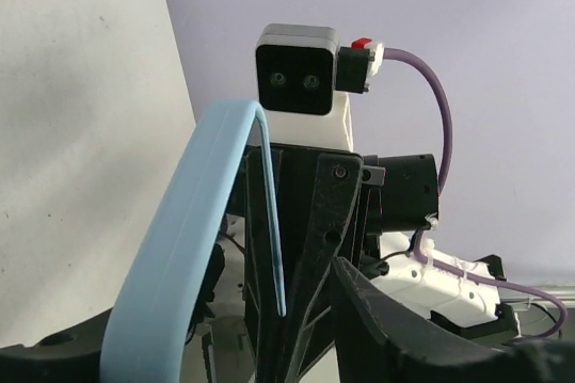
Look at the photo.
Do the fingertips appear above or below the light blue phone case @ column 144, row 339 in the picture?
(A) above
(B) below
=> (A) above
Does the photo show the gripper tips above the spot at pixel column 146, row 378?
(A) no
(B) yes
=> (B) yes
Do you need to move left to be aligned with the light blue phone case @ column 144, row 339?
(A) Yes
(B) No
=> (A) Yes
